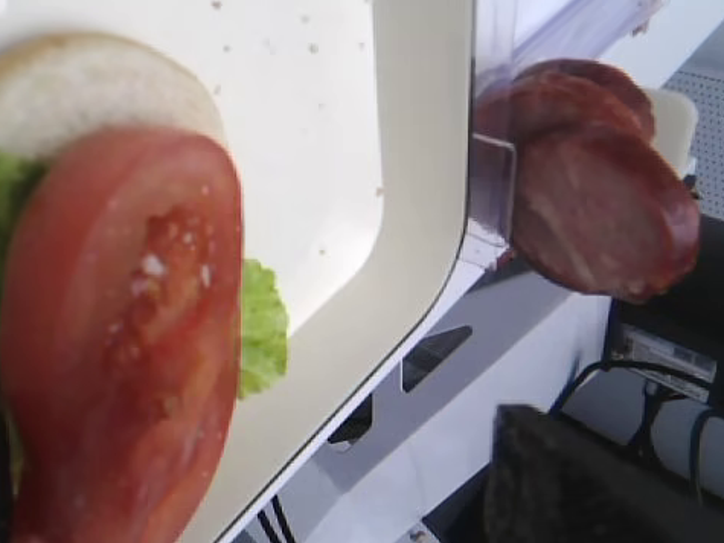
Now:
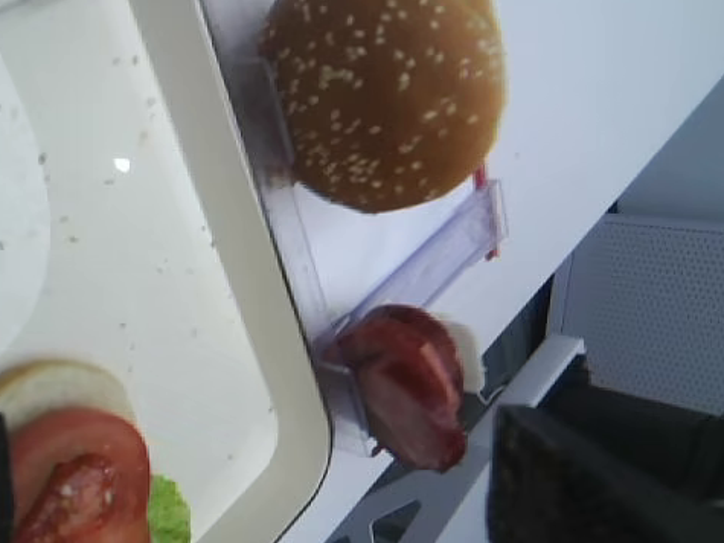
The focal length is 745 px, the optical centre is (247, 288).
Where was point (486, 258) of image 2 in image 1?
[633, 33]
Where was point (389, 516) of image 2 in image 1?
[426, 344]
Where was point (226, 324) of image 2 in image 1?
[355, 44]
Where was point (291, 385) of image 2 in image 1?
[424, 157]
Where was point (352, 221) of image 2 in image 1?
out of view
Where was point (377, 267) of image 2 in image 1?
[536, 7]
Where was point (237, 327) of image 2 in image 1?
[366, 53]
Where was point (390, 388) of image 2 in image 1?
[589, 172]
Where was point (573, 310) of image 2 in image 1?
hidden
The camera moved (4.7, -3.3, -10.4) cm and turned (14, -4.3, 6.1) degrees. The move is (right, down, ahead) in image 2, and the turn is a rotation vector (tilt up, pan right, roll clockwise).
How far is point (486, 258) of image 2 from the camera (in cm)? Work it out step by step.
Match in image 1: (633, 33)
Lens distortion: small
With the camera's turn undone = (633, 33) rotated by (-14, 4.3, -6.1) degrees = (662, 177)
Disparity in x = 662 - 486 = 176 px
Pixels from centre = 662 - 247 = 415 px
Depth = (focal length · move right - pixels from centre · move ahead) / disparity = (745 · 4.7 - 415 · (-10.4)) / 176 = (3501.5 - (-4316)) / 176 = 7817.5 / 176 = 44.4 cm
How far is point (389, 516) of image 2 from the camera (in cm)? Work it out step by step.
Match in image 1: (426, 344)
Lens distortion: small
With the camera's turn undone = (426, 344) rotated by (-14, 4.3, -6.1) degrees = (512, 513)
Disparity in x = 512 - 389 = 123 px
Pixels from centre = 512 - 247 = 265 px
Depth = (focal length · move right - pixels from centre · move ahead) / disparity = (745 · 4.7 - 265 · (-10.4)) / 123 = (3501.5 - (-2756)) / 123 = 6257.5 / 123 = 50.9 cm
